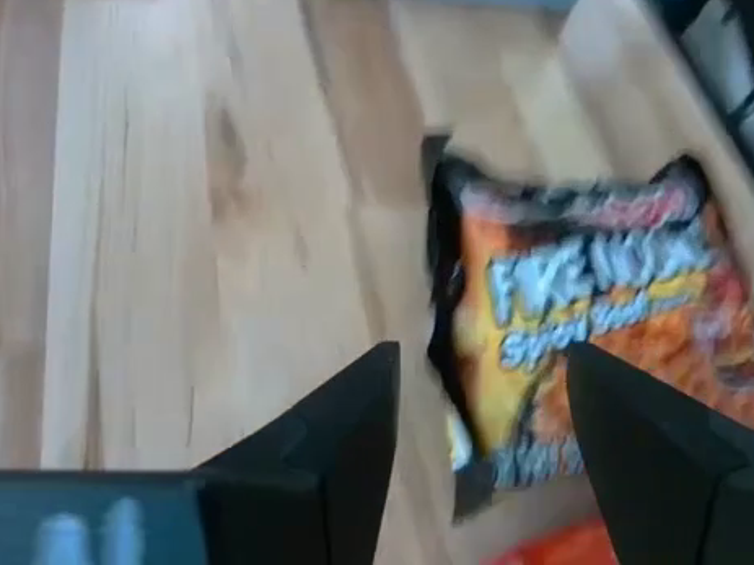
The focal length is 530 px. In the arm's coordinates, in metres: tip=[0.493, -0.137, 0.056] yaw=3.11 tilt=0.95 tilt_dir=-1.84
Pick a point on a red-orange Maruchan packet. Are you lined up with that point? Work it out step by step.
Red-orange Maruchan packet: pixel (596, 264)
Spot straight below the gripper: (414, 444)
Error right in the picture ≈ 0.050 m
Error up in the picture ≈ 0.053 m
Picture right, in the arm's axes = (cos(yaw), sin(yaw)) = (cos(3.11), sin(3.11)) = (-1.000, 0.032)
Picture up, in the arm's axes = (-sin(yaw), cos(yaw)) = (-0.032, -1.000)
Move = error right · picture right + error up · picture up = 0.050 · (-1.000, 0.032) + 0.053 · (-0.032, -1.000) = (-0.052, -0.051) m
Target = tip + move = (0.493, -0.137) + (-0.052, -0.051) = (0.441, -0.188) m
Distance to move = √((-0.052)² + (-0.051)²) = 0.073 m
Lined up (within 0.02 m)? 0.073 ≥ 0.02, so no
